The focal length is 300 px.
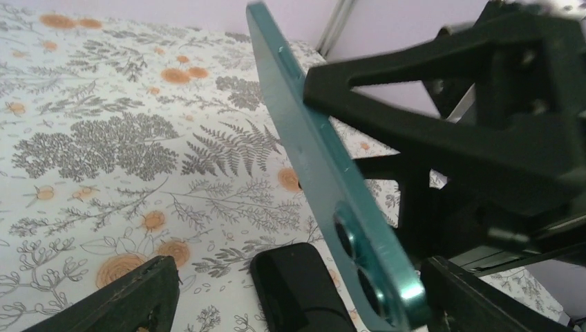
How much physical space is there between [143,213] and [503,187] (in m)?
0.288

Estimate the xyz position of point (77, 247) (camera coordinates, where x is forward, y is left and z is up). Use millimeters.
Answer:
(242, 177, -67)

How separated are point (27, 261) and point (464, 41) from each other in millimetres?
308

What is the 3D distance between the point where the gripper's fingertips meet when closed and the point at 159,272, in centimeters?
4.2

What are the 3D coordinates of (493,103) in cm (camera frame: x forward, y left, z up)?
(9.5, -6.4, 2.0)

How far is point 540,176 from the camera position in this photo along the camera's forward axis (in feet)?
0.232

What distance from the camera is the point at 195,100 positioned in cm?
42.5

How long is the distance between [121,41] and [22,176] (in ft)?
0.911

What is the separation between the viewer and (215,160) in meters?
0.363

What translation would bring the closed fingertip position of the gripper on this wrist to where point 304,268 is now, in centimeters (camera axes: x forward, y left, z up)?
(20.1, -0.8, -6.8)

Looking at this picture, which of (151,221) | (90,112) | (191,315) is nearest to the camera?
(191,315)

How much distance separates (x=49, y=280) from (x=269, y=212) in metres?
0.198

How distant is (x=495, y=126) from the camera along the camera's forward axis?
0.092m

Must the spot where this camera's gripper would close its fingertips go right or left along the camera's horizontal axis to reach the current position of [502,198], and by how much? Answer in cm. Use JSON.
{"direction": "right", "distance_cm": 5.8}

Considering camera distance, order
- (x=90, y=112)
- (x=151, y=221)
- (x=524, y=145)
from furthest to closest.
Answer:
(x=90, y=112), (x=151, y=221), (x=524, y=145)

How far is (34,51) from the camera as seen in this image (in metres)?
0.371

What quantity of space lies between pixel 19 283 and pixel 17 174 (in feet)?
0.339

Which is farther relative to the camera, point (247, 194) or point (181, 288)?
point (247, 194)

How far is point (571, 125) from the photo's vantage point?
73 millimetres

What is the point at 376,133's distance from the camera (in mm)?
96

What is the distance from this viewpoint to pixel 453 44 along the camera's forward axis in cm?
10.1

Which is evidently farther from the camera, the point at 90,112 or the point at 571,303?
the point at 571,303

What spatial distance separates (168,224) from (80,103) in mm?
190

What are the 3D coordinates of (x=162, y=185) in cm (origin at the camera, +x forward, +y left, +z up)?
(31.1, 13.7, -2.1)

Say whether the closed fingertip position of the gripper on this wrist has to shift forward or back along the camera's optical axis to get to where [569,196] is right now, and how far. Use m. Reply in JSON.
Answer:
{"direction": "back", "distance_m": 0.025}

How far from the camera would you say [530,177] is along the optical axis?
0.237 ft

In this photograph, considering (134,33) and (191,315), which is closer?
(191,315)
